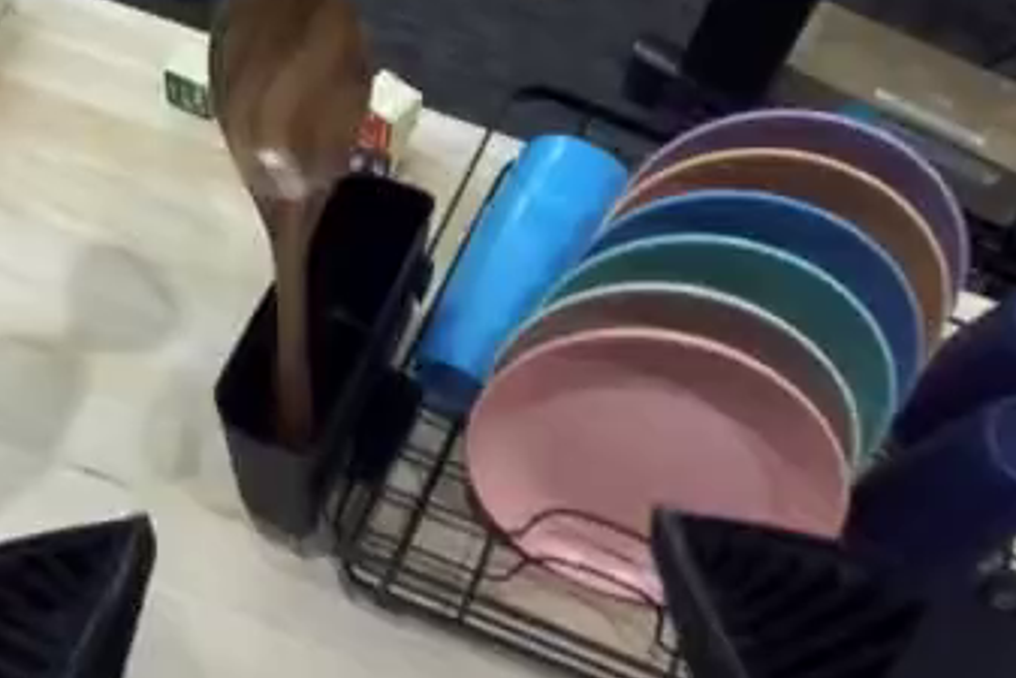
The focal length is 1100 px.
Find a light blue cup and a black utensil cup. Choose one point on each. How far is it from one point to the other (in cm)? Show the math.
Light blue cup: pixel (565, 182), depth ≈ 58.4 cm
Black utensil cup: pixel (369, 269), depth ≈ 57.3 cm
Difference across the image ≈ 11.4 cm
Depth difference = 58.4 - 57.3 = 1.1 cm
Total distance = √(difference across the image² + depth difference²) = √(11.4² + 1.1²) = 11.5 cm
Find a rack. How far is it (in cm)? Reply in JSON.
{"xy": [429, 565], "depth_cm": 57.8}
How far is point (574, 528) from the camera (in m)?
0.565
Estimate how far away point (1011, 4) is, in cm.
215.9
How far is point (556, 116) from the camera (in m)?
1.900
